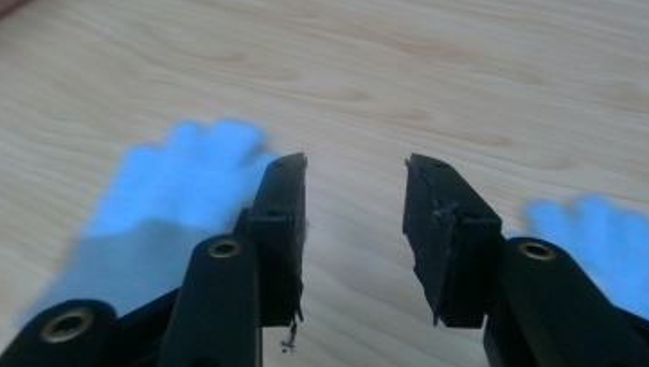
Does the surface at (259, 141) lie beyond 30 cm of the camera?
nope
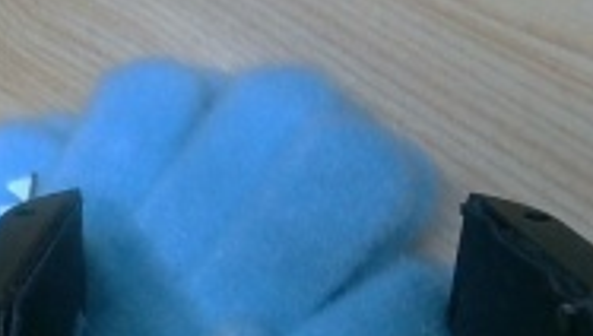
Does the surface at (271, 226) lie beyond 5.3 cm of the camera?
yep
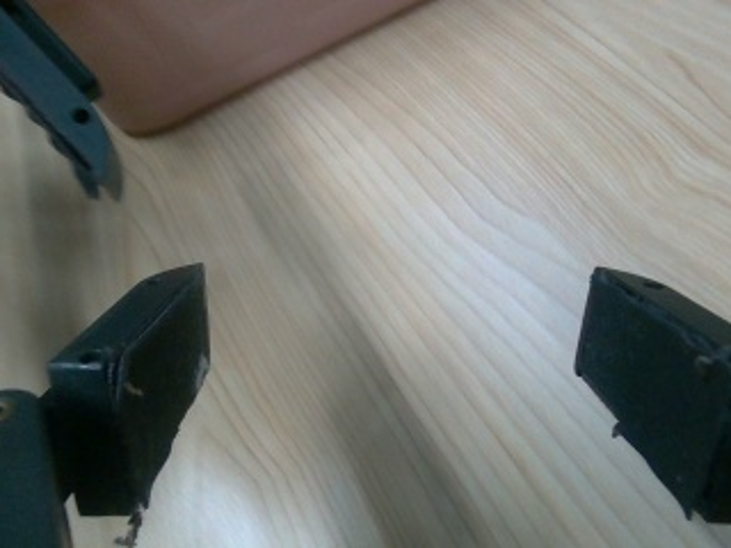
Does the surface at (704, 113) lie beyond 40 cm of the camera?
nope
